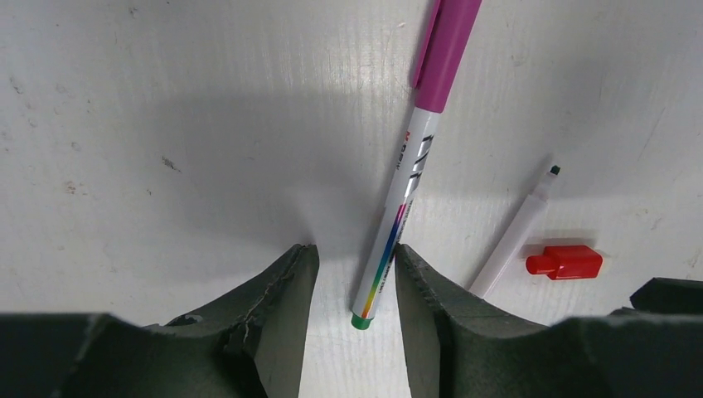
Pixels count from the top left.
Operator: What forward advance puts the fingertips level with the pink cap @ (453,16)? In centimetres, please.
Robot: 4.0 cm in the pointing direction.
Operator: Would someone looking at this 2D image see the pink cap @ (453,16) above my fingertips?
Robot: Yes.
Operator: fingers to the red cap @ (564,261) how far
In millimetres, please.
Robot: About 99 mm.
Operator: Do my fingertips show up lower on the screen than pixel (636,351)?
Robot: No.
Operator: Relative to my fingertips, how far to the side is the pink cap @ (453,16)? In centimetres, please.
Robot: 3.3 cm right or so.
